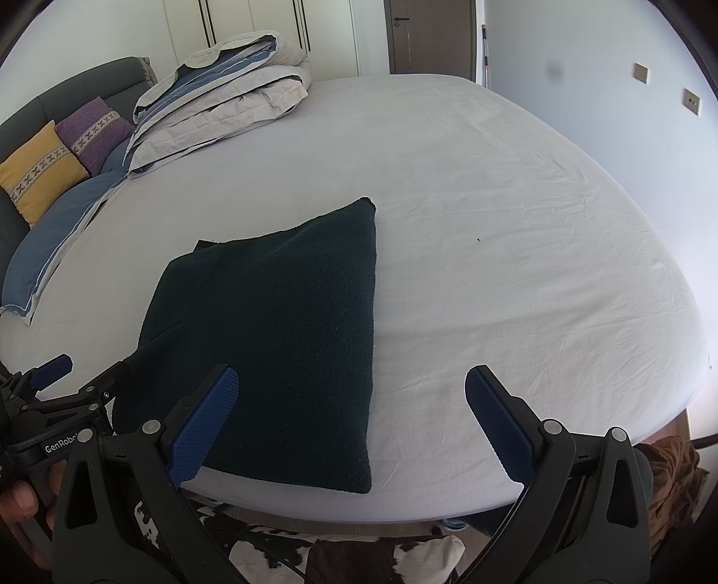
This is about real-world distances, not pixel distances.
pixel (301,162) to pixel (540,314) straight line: 0.48 m
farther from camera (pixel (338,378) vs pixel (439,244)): Pixel (439,244)
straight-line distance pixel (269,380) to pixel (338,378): 0.05 m
